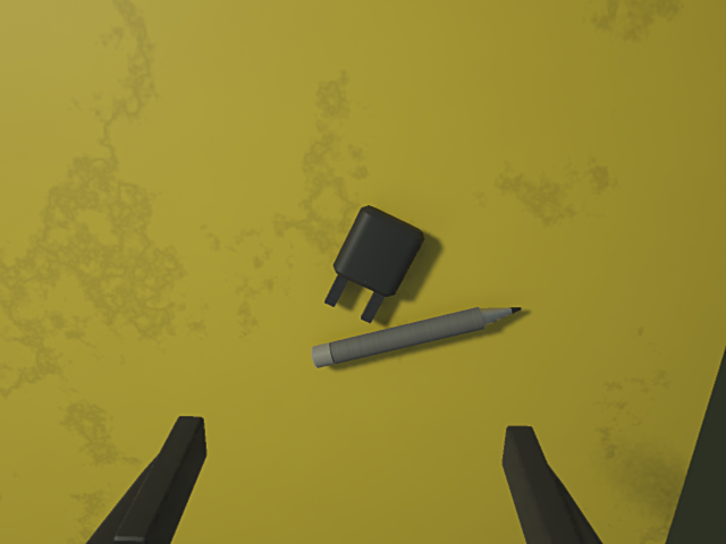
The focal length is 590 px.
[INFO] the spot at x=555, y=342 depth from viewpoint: 337 millimeters
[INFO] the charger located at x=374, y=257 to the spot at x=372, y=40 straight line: 108 millimeters
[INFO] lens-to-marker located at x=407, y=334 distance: 323 millimeters
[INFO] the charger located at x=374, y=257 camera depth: 306 millimeters
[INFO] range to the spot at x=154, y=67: 291 millimeters
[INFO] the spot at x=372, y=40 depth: 286 millimeters
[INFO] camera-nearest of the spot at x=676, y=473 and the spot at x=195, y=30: the spot at x=195, y=30
